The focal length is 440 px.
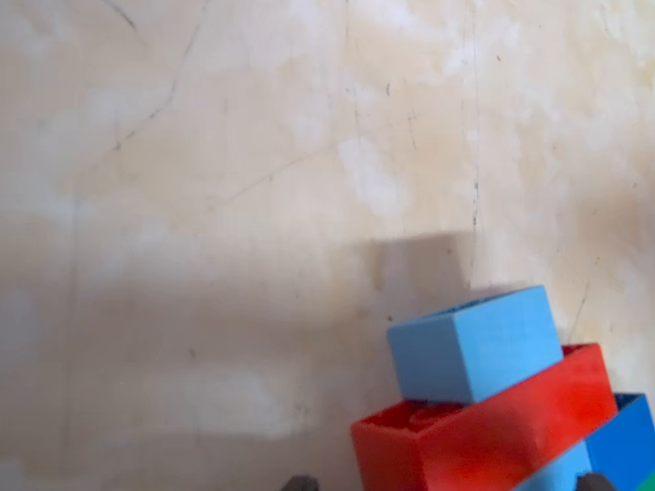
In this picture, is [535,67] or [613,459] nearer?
[613,459]

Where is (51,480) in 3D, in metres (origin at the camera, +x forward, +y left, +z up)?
(0.094, 0.046, -0.039)

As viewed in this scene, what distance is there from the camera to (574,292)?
0.15 meters

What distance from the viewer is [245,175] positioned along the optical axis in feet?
0.39

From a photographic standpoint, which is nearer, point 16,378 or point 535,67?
point 16,378

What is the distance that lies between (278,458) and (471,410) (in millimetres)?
45

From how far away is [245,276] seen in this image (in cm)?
11.2

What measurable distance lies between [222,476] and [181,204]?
0.06 metres

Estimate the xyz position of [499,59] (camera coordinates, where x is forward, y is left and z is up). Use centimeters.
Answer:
(16.3, -6.7, 6.8)

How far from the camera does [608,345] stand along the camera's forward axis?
0.506 ft

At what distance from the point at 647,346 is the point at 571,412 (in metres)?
0.10

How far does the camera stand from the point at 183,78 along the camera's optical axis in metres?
0.12

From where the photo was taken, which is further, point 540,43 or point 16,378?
point 540,43

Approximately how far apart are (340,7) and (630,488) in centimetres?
15.4

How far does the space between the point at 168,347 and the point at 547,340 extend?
0.09 meters

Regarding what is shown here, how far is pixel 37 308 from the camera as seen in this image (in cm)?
9.8

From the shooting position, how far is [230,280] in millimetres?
111

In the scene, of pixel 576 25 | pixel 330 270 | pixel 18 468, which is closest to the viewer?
pixel 18 468

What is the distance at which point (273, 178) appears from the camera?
0.12 metres

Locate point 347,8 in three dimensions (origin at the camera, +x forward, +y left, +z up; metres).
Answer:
(0.140, -0.007, 0.068)

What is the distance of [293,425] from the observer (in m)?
0.11

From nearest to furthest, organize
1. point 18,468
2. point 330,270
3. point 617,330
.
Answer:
point 18,468
point 330,270
point 617,330
